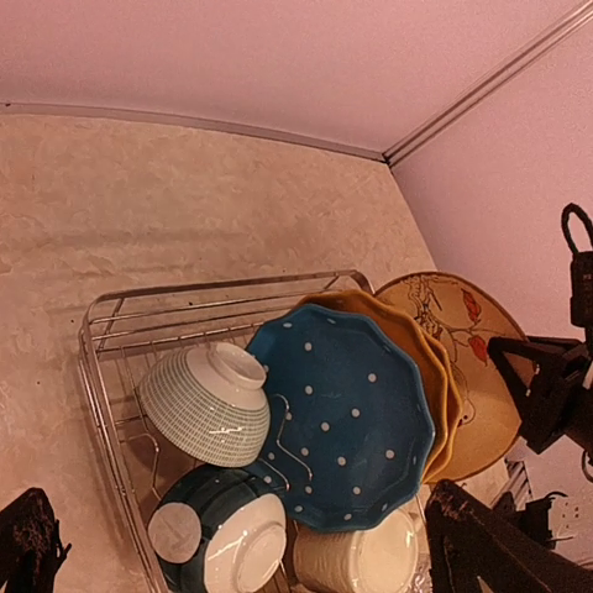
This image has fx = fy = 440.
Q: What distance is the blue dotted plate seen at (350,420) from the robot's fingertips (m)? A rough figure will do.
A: 0.26 m
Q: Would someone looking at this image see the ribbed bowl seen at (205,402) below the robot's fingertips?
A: Nope
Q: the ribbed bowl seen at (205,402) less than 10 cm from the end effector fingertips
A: Nope
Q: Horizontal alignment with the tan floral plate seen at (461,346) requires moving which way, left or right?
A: Right
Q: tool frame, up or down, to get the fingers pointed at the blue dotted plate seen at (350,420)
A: Down
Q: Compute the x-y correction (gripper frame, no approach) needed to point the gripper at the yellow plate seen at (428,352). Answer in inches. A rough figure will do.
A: 6 in to the right and 3 in down
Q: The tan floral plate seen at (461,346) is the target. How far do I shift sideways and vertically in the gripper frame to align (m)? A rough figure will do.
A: 0.20 m to the right and 0.11 m down
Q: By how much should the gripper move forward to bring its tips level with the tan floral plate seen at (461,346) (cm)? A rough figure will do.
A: 23 cm
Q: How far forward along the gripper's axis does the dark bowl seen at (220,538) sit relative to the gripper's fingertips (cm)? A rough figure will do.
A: 9 cm
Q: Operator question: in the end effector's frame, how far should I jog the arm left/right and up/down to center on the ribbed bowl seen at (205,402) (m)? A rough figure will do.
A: 0.02 m to the left and 0.11 m down
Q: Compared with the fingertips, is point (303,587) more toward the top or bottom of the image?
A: Bottom
